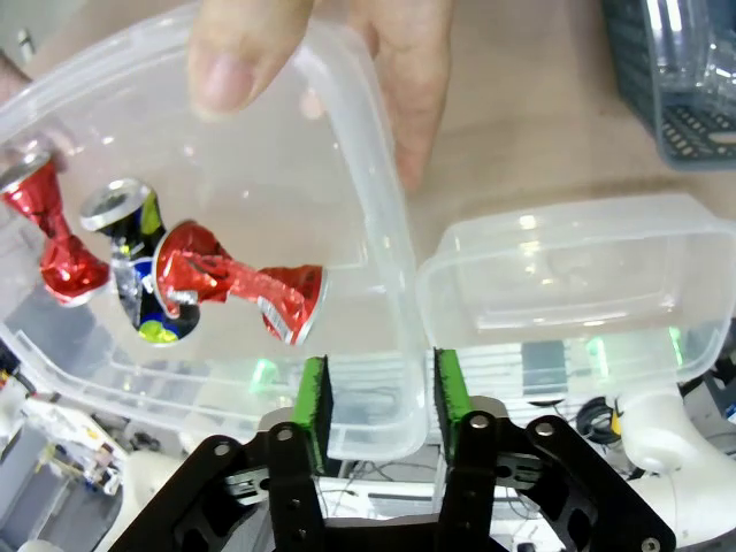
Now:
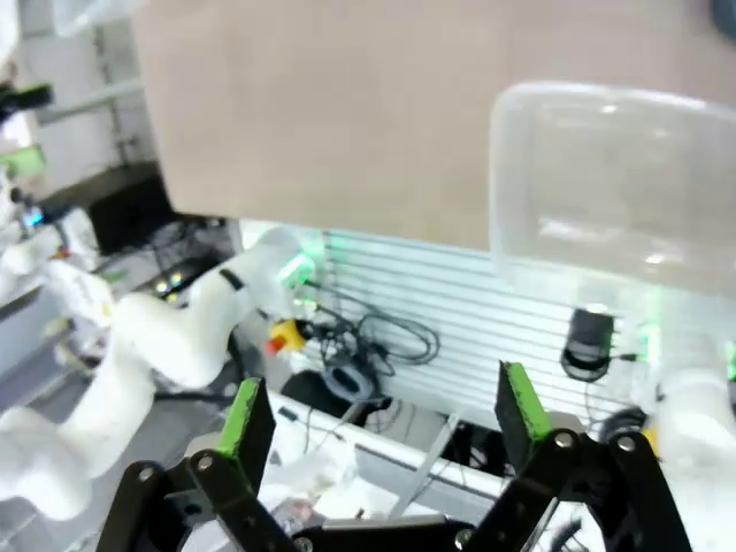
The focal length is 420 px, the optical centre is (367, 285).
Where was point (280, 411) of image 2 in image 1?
hidden
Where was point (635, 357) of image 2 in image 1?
[591, 370]
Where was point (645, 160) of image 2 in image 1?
[565, 250]
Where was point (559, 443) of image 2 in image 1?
on the gripper
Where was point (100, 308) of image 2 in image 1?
[85, 432]
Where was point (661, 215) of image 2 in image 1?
[589, 287]
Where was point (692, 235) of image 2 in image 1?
[621, 293]
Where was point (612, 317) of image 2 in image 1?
[561, 341]
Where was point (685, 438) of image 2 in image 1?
[650, 450]
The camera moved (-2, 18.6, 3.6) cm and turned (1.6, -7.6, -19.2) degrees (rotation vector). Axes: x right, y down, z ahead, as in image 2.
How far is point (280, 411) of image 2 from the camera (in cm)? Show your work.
Same point in image 1: hidden, so can't triangulate
Estimated depth: about 105.4 cm
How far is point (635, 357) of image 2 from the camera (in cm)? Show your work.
Same point in image 1: (591, 370)
Lens distortion: too large to triangulate
Estimated depth: about 55.7 cm
